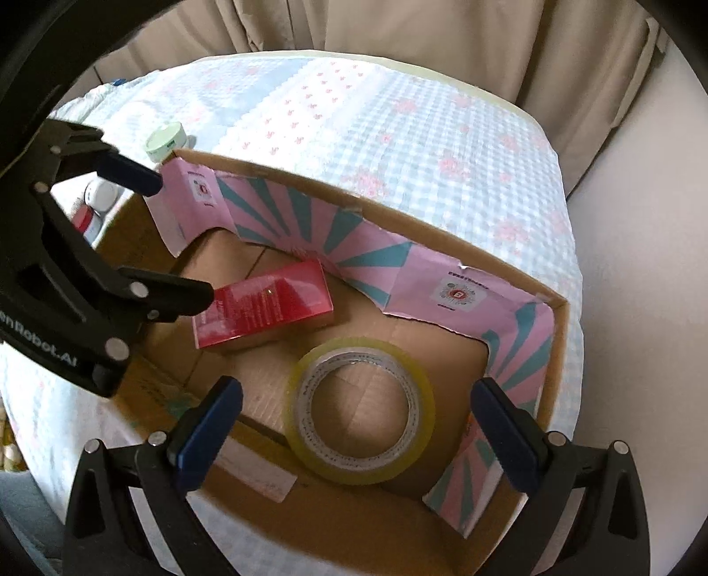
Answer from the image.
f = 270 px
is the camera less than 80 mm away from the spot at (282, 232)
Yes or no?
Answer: No
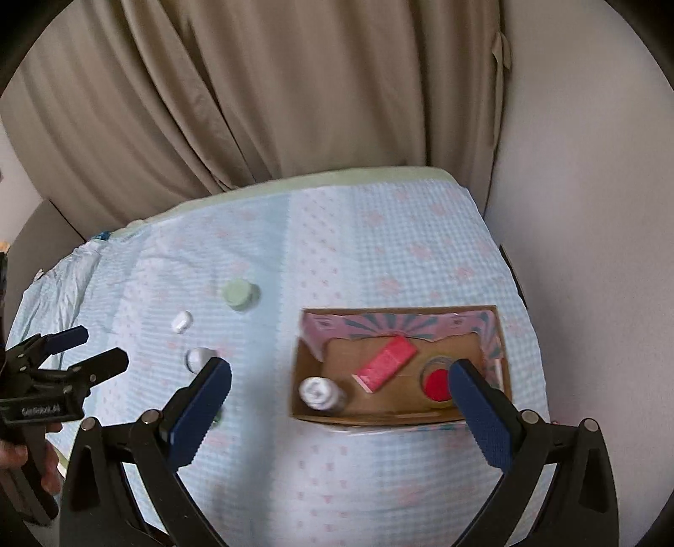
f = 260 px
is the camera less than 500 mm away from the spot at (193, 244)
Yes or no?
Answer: No
